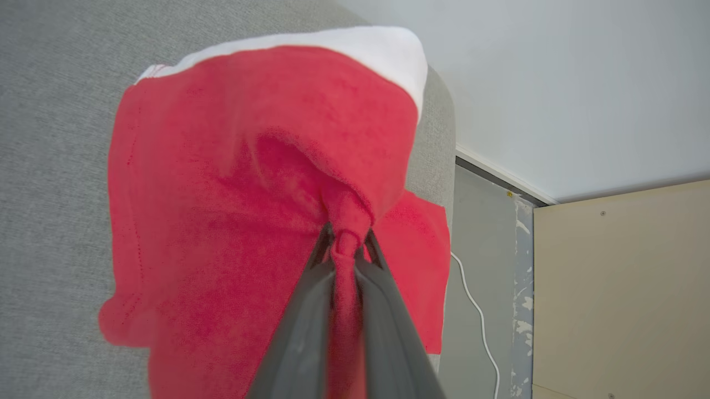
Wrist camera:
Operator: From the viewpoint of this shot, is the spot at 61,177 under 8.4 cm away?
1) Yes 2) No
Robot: 2)
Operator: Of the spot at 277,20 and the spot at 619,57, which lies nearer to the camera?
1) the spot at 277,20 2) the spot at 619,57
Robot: 1)
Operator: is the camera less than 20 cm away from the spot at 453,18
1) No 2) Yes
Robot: 1)
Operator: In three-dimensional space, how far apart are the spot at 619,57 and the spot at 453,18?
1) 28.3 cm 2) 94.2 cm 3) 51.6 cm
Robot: 1)
